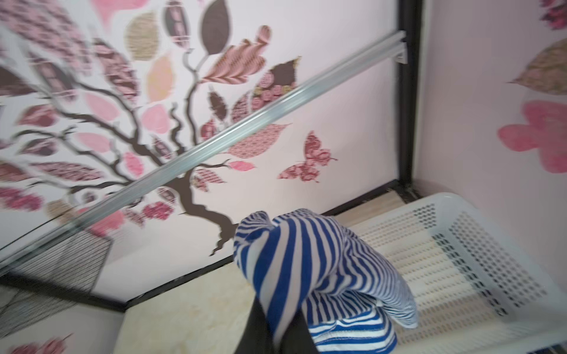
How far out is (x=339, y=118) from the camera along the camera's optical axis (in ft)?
1.699

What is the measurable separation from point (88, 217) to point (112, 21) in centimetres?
44.2

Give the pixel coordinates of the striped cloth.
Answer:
[322,269]

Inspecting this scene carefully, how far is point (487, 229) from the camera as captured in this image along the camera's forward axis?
0.406 meters

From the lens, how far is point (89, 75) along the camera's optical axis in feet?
1.124

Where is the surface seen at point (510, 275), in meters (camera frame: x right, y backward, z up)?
(0.450, -0.381, -0.192)

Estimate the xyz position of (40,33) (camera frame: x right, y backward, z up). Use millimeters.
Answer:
(-354, -297, 190)

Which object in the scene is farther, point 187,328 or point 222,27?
point 187,328

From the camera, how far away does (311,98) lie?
43.3 cm

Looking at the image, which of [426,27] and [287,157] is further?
[287,157]

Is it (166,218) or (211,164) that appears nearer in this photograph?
(211,164)

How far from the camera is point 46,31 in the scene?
0.975ft

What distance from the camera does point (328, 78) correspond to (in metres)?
0.417

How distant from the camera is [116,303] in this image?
32.00 inches

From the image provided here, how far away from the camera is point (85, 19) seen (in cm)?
29.8

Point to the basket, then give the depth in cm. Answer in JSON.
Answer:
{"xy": [475, 245], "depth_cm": 43.9}

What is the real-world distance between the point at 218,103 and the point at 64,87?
0.259m

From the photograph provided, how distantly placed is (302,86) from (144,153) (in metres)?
0.387

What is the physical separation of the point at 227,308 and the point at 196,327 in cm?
11.6
